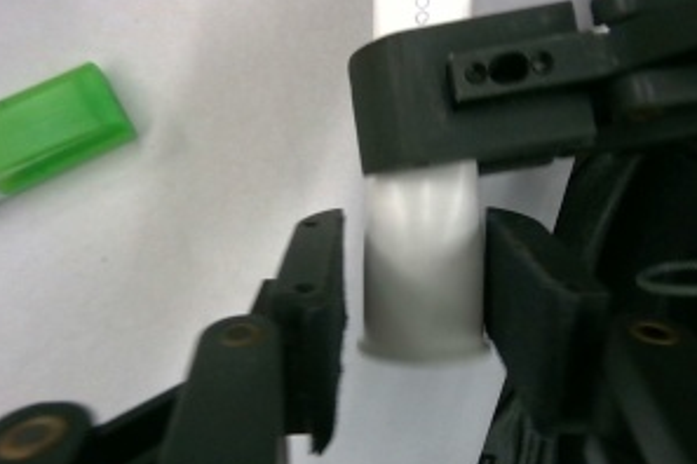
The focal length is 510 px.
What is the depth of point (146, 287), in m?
0.160
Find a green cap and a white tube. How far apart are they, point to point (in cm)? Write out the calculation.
Green cap: at (26, 139), depth ≈ 14.0 cm
White tube: at (423, 280), depth ≈ 8.1 cm
Offset in the image plane ≈ 10.8 cm
Depth offset = 14.0 - 8.1 = 5.9 cm
Total distance = √(offset in the image plane² + depth offset²) = √(10.8² + 5.9²) = 12.3 cm
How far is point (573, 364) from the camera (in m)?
0.066
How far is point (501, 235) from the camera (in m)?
0.082
